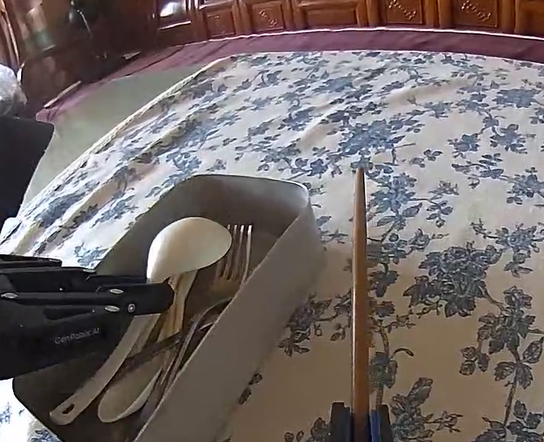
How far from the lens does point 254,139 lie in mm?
499

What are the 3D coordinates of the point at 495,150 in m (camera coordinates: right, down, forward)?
(0.199, -0.072, 0.370)

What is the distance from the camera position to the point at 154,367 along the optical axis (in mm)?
258

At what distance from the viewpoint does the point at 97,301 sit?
0.210 meters

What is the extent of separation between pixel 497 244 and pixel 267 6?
1.429 metres

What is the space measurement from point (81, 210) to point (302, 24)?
1.176 metres

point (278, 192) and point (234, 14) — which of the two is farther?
point (234, 14)

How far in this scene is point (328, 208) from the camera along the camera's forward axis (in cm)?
35.7

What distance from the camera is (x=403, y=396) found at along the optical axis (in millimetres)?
210

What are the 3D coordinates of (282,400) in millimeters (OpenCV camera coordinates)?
(4, 97, 231)

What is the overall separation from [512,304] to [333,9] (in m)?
1.319

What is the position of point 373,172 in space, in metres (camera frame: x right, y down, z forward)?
(0.086, -0.044, 0.380)

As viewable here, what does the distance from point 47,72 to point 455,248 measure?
6.208 feet

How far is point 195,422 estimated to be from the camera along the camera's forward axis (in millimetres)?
206

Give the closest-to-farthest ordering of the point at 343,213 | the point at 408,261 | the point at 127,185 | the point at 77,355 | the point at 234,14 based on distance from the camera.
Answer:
the point at 77,355 → the point at 408,261 → the point at 343,213 → the point at 127,185 → the point at 234,14

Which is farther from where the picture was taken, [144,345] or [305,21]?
[305,21]

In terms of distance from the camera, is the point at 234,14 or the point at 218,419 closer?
the point at 218,419

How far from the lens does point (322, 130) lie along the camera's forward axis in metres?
0.469

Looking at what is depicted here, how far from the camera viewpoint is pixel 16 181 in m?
0.159

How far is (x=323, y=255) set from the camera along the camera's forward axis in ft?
0.991

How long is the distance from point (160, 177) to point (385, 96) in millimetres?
272

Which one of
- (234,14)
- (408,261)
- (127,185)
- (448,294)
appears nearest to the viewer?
(448,294)

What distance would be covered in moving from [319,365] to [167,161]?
34.9 cm
